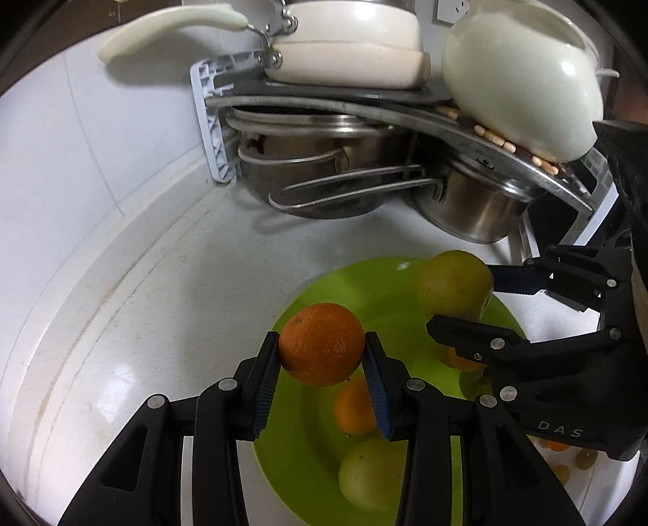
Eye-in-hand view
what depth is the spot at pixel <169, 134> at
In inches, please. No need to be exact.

Close to 8 inches.

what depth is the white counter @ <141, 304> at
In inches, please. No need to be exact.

Close to 8 inches.

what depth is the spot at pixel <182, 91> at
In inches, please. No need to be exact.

Close to 7 inches.

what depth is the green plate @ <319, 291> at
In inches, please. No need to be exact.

Close to 7 inches.

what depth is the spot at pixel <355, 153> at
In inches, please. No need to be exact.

Close to 7 inches.

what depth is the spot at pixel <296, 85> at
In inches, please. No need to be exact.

Close to 7 inches.

